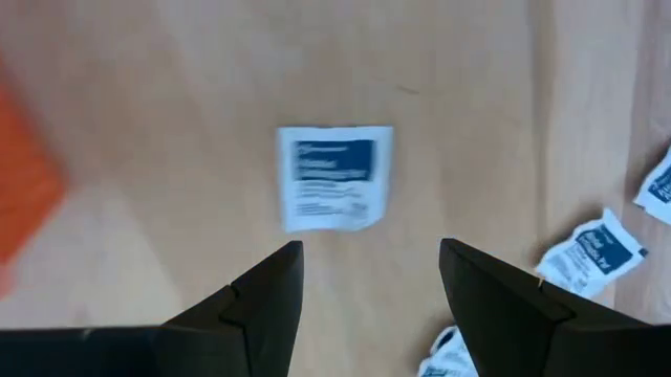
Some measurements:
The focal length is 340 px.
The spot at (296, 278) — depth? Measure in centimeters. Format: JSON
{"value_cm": 9}

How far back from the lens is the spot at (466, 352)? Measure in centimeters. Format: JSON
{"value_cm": 20}

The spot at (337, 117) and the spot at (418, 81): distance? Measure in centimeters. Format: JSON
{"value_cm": 4}

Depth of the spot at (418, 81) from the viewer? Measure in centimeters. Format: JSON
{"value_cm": 14}

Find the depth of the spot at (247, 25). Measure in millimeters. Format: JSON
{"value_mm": 127}

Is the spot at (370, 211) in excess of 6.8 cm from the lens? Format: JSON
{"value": true}

